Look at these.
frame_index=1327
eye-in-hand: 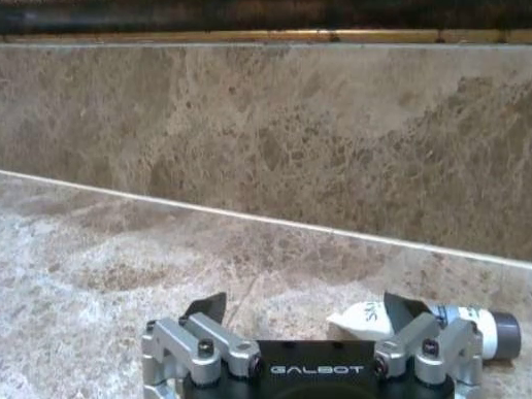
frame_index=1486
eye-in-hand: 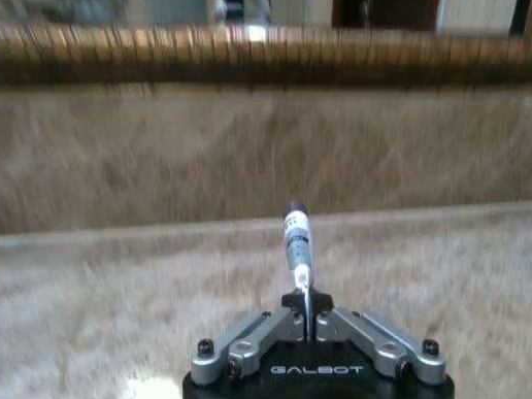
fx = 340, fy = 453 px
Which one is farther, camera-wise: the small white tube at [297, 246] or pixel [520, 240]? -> Pixel [520, 240].
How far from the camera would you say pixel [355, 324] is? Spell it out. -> One hundred fifty-five millimetres.
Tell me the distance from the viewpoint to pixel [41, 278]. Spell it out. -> Three hundred fifty-eight millimetres.
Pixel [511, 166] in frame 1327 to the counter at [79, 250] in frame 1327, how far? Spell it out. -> Three hundred sixty-eight millimetres.
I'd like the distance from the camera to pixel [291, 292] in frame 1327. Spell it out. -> Two hundred fifty-nine millimetres.
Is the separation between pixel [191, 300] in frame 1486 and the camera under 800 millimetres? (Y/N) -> Y.
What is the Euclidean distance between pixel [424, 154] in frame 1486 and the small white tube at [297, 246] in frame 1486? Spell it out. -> Two hundred seventy-five millimetres.
